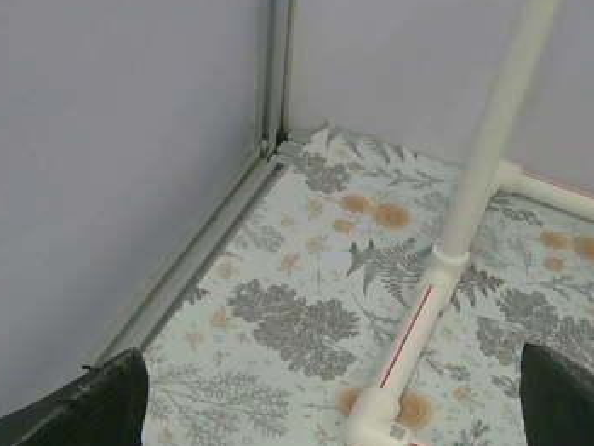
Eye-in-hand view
Compute the depth of the point at 17,322 in camera coordinates. Measure in cm.
=> 49.0 centimeters
Is the point at 547,315 more remote from the camera than the point at 14,198? Yes or no?
=> yes
Compute the depth of the point at 182,225 in camera coordinates. Measure in cm.
=> 70.6 centimeters
The point at 465,375 from the point at 17,322, distance, in cm?
=> 35.5 centimeters
